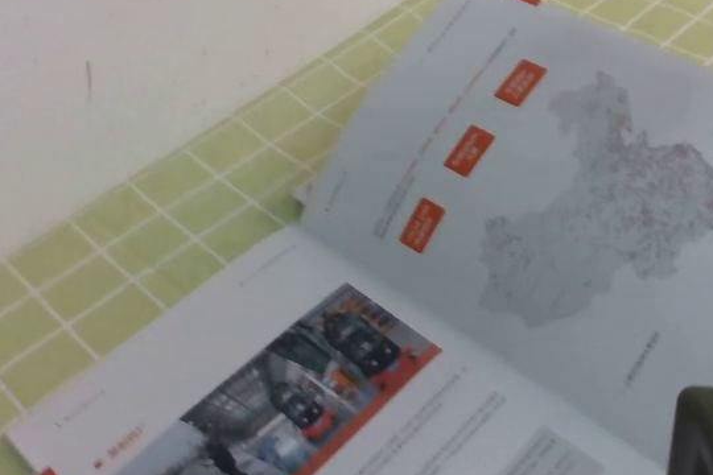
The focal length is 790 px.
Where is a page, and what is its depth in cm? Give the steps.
Pixel: (609, 207)
Edges: (479, 343), (669, 56)
Span in pixels = sqrt((669 - 479)^2 + (343 - 56)^2) = 344 px
True span: about 20.4 cm
Distance = focal length * true span / span in pixels = 790 * 20.4 / 344 = 46.8 cm
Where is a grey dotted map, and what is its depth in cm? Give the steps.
Pixel: (641, 201)
Edges: (482, 249), (692, 145)
Span in pixels = sqrt((692 - 482)^2 + (249 - 145)^2) = 234 px
True span: about 13.1 cm
Distance = focal length * true span / span in pixels = 790 * 13.1 / 234 = 44.2 cm
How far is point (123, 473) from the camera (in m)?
0.43
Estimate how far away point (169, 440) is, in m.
0.44
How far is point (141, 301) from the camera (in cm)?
51.2
